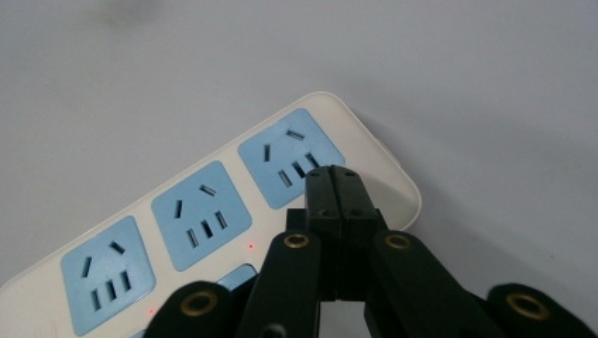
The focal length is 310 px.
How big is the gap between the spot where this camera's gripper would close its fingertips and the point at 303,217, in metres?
0.029

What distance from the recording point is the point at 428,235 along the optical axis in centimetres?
12.9

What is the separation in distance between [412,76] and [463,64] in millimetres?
26

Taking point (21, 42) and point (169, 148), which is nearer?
point (169, 148)

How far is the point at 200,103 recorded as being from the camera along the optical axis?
0.592 ft

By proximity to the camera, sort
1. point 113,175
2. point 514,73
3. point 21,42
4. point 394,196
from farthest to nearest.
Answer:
point 21,42 → point 113,175 → point 514,73 → point 394,196

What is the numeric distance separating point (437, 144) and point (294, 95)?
7.9 centimetres

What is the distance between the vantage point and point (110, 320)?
0.359 ft

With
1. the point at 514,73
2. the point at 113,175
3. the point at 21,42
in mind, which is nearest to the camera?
the point at 514,73

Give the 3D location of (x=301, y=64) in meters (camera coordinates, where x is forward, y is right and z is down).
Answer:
(0.178, 0.002, -0.061)

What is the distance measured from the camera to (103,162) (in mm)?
177

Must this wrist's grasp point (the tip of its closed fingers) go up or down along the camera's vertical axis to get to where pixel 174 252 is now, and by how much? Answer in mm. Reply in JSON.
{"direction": "down", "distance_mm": 25}

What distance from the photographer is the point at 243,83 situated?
0.180 m

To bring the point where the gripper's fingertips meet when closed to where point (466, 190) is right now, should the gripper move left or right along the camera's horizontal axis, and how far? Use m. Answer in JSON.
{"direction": "right", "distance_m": 0.064}

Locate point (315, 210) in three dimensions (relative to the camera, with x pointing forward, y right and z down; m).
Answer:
(0.076, 0.004, 0.010)

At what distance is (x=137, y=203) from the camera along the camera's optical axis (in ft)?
0.417

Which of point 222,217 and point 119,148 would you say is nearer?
point 222,217

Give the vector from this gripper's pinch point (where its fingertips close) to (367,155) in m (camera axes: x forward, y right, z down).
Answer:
(0.004, 0.017, -0.012)

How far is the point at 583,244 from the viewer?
117 mm

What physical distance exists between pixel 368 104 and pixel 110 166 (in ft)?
0.486

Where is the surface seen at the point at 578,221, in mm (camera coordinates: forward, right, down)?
(120, 111, 21)

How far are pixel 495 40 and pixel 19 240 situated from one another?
27.7cm

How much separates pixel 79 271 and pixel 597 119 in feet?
0.739

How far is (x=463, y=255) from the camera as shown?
12.3 centimetres

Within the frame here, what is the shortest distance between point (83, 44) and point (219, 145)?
15.4cm

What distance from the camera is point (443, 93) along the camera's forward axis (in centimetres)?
15.3

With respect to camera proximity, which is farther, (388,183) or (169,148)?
(169,148)
